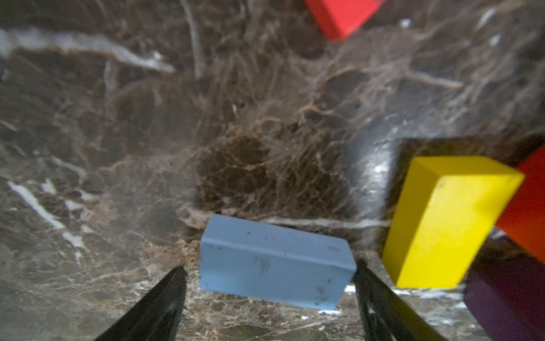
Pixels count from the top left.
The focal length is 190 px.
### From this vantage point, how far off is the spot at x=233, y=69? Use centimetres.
5.8 centimetres

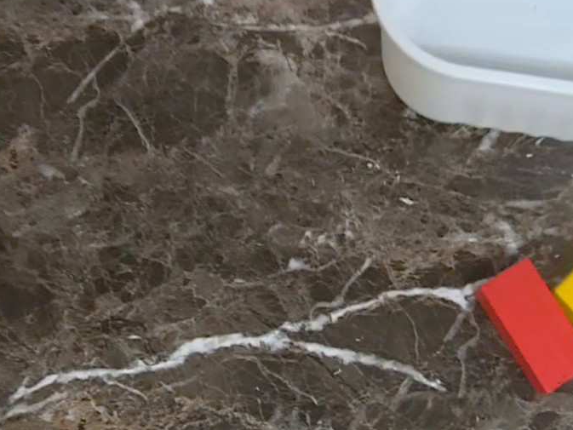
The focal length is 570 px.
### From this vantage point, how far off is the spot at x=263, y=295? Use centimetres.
30.7 centimetres

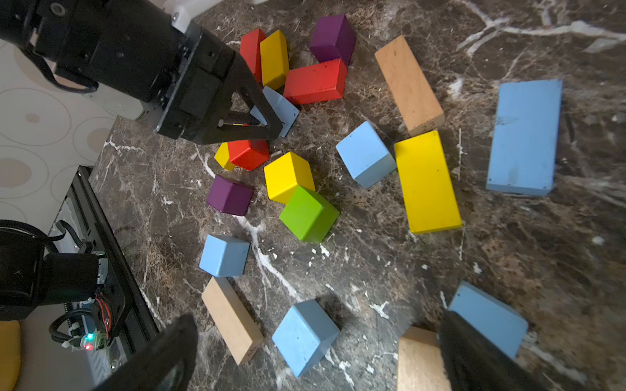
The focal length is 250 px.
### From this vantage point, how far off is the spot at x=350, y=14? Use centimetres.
24.0 centimetres

